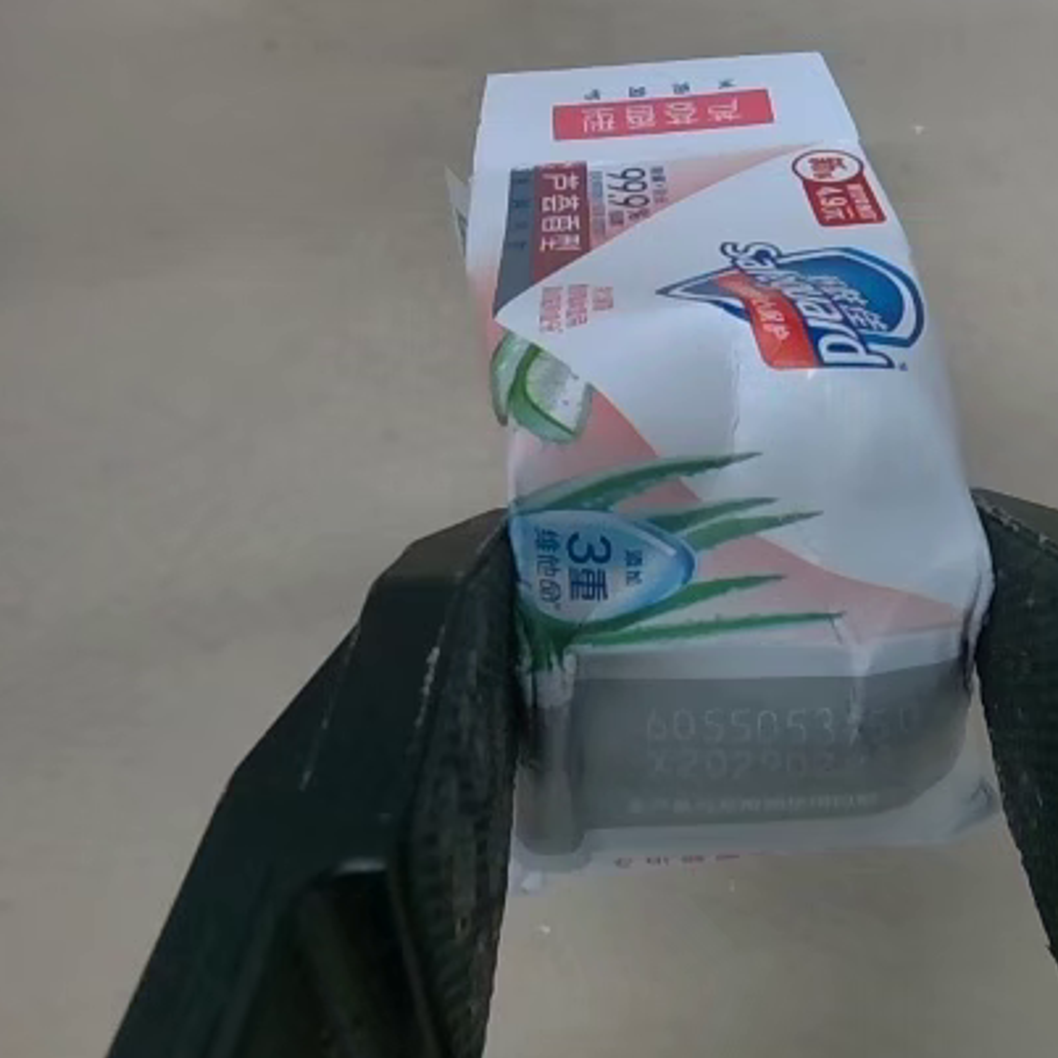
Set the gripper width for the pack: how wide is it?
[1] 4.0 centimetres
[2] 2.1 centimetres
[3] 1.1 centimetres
[1] 4.0 centimetres
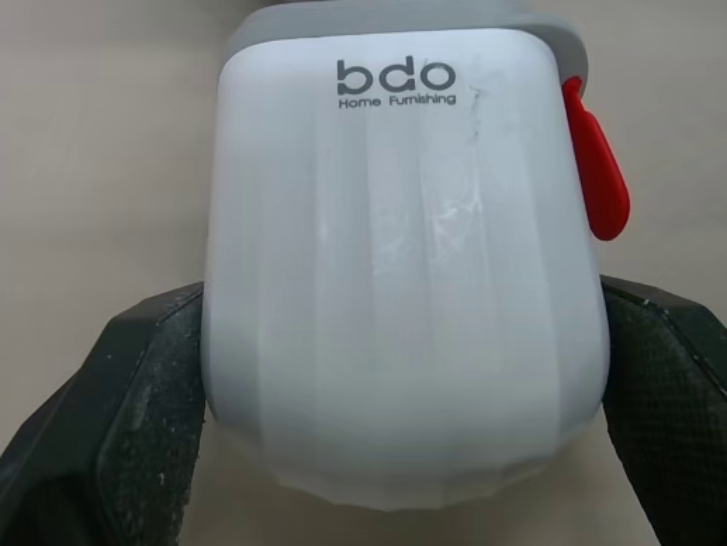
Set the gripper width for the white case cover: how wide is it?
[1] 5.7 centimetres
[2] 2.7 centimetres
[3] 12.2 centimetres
[1] 5.7 centimetres
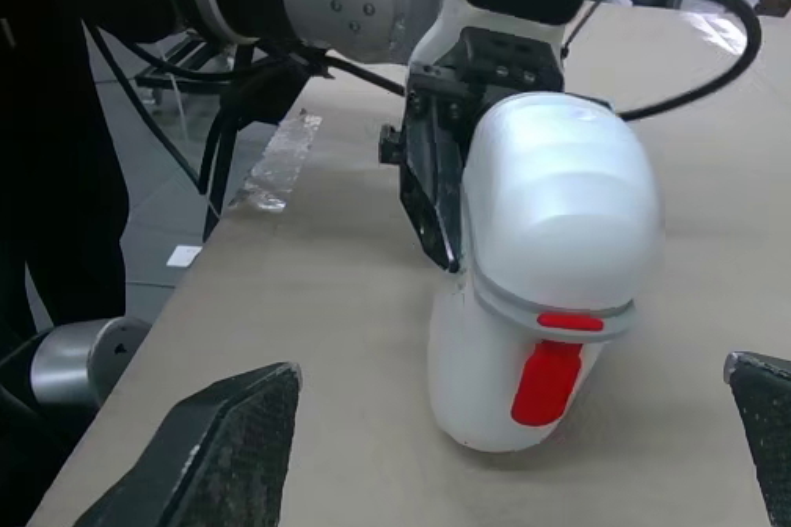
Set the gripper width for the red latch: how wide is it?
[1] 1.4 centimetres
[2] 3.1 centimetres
[1] 1.4 centimetres
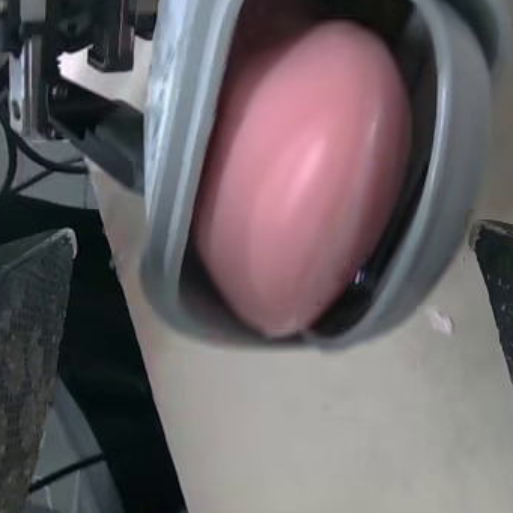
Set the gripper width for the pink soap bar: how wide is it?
2.5 centimetres.
